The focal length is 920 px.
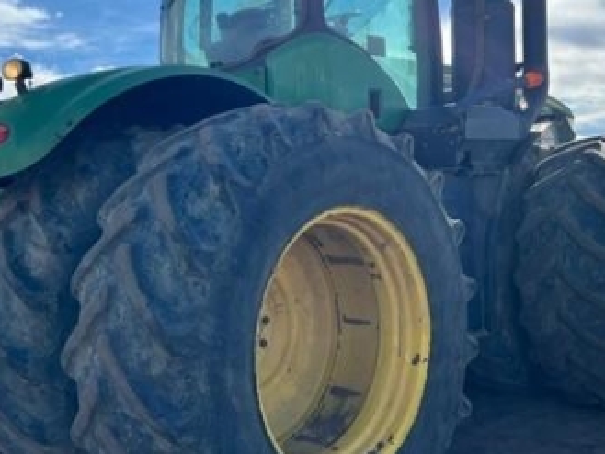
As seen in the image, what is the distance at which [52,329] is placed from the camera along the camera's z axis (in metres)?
2.97

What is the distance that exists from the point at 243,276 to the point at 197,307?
7.4 inches

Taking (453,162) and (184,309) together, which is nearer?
(184,309)

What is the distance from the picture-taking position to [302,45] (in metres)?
4.38

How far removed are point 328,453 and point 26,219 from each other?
52.8 inches

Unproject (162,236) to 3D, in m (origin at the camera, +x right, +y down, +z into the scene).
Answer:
(-0.40, 0.03, 2.61)

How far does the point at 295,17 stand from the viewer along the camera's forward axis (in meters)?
4.46

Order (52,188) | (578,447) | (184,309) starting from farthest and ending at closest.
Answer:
(578,447) → (52,188) → (184,309)

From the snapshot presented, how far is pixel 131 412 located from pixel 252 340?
1.38 ft

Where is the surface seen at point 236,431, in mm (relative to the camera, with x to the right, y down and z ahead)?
(-190, 582, 2657)

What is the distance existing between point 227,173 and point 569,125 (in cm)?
505

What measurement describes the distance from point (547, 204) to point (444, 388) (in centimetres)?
186

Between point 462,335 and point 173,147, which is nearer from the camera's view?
point 173,147

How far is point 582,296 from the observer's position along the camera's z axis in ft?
16.1

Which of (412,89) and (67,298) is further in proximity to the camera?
(412,89)

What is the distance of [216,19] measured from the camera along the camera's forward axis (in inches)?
194

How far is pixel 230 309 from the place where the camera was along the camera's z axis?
266 cm

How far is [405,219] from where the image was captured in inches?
135

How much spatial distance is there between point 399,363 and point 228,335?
103cm

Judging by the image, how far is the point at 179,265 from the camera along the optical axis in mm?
2601

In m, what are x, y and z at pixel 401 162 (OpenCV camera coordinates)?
(0.37, -0.24, 3.46)

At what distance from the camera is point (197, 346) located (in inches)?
101

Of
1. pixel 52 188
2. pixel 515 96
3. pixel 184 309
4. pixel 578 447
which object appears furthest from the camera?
pixel 515 96
